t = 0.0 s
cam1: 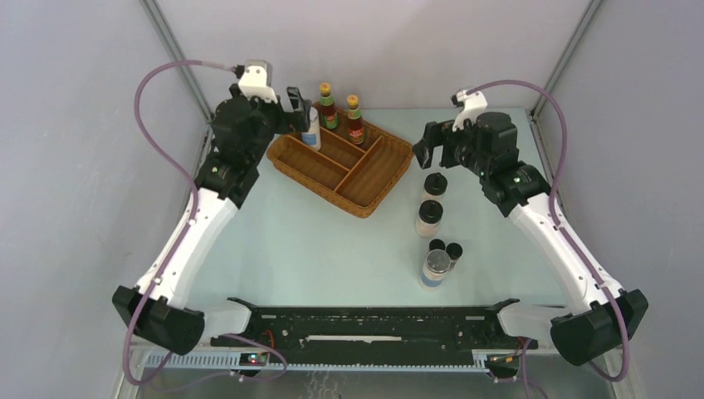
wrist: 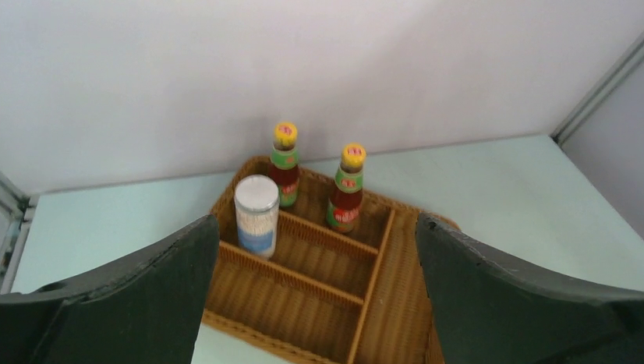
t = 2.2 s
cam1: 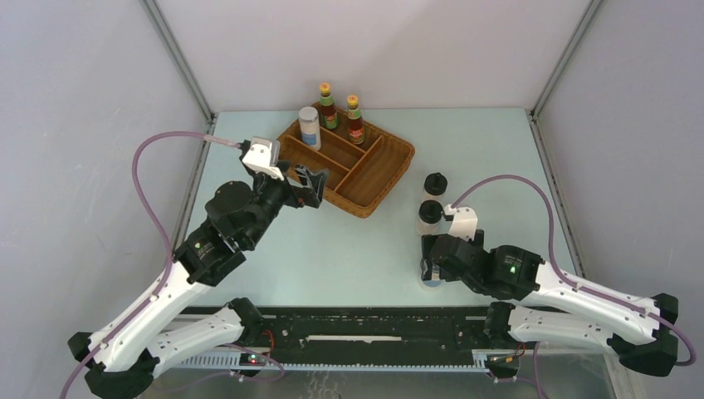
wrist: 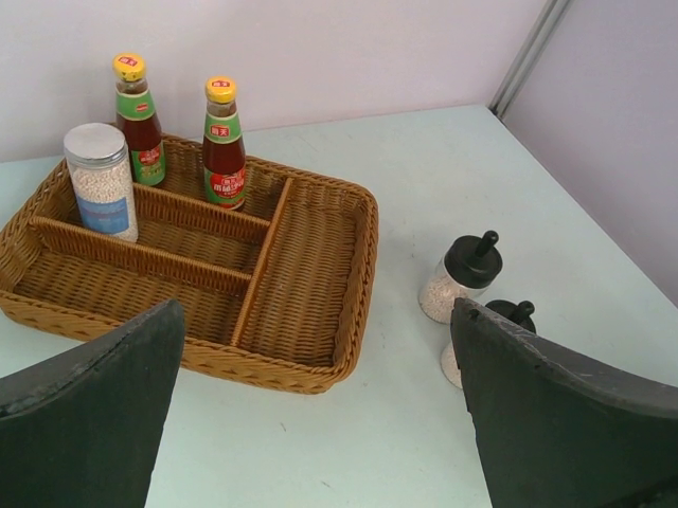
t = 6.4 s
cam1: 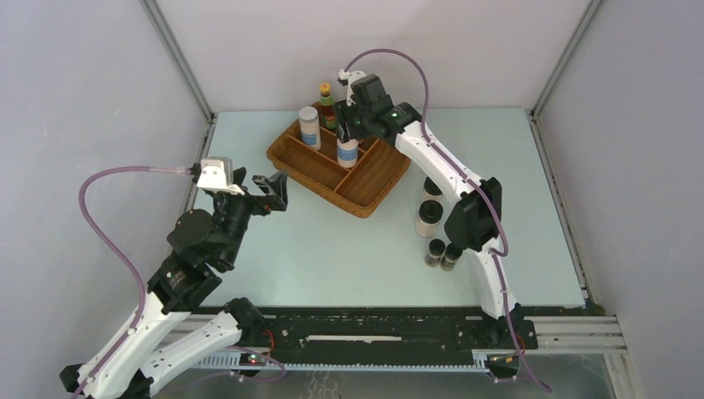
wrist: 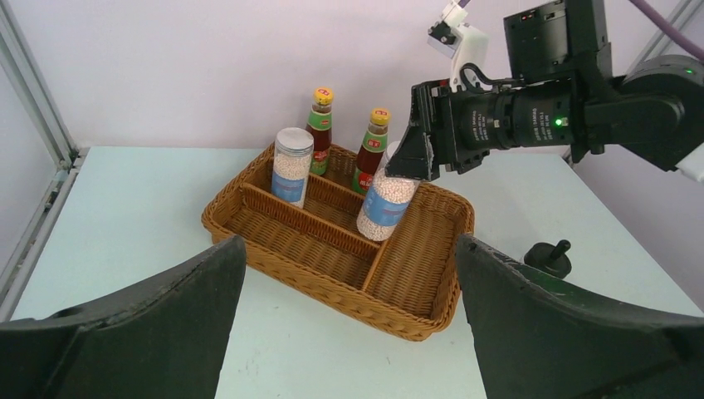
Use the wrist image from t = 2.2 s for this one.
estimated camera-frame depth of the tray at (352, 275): 22.5 in.
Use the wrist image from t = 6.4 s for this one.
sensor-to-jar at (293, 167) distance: 21.7 in.
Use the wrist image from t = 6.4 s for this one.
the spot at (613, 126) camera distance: 10.4 in.
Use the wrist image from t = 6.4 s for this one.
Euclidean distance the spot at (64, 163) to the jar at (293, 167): 18.4 in.
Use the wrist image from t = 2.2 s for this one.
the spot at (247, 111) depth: 28.5 in.
